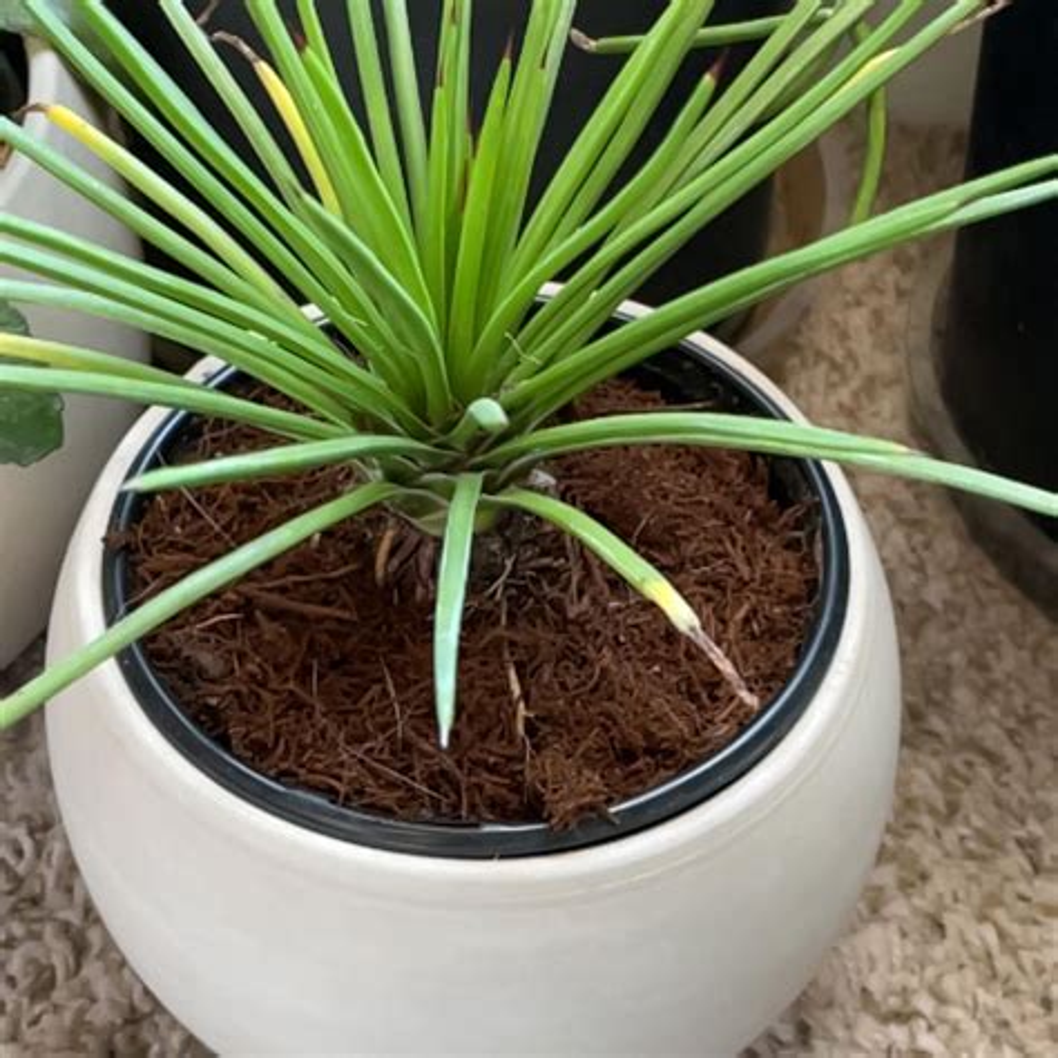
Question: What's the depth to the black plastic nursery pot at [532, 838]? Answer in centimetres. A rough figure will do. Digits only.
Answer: 53

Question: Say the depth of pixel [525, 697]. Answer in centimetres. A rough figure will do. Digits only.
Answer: 57

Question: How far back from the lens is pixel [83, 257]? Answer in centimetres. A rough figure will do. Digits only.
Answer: 53

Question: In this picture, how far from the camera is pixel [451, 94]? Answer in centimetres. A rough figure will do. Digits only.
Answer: 54

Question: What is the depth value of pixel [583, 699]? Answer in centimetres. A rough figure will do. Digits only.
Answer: 57

